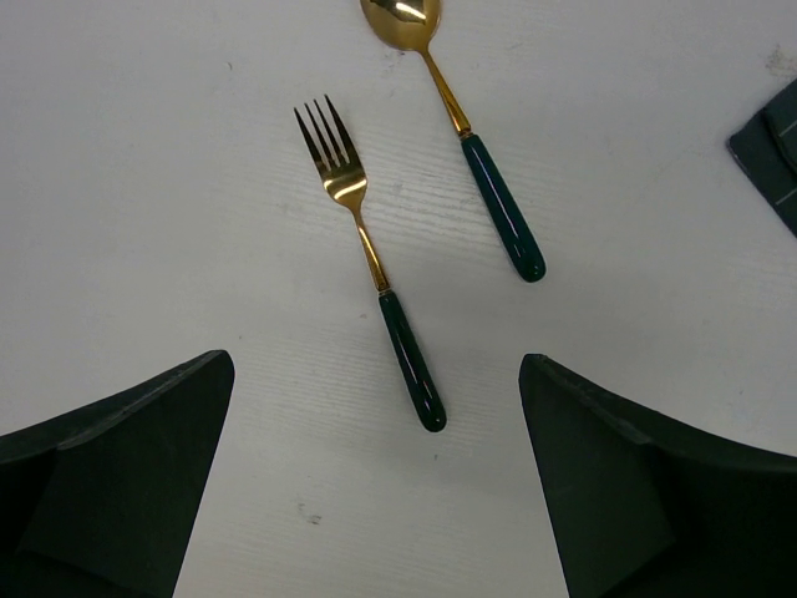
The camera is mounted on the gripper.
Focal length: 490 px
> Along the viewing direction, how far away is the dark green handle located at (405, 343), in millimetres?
270
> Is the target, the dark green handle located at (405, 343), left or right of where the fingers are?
right
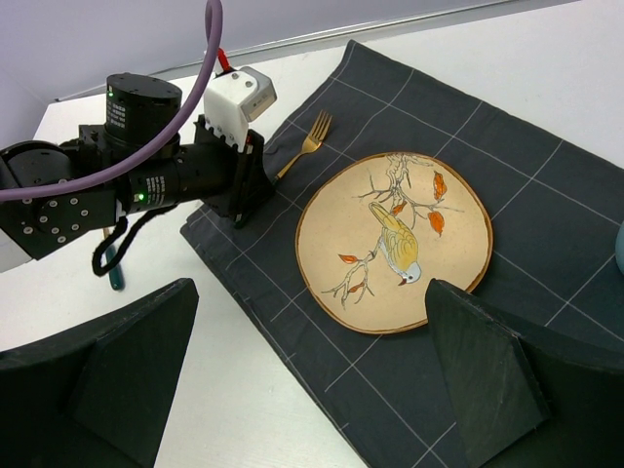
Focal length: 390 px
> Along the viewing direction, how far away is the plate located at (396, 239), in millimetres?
407
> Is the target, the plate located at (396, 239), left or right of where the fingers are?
right
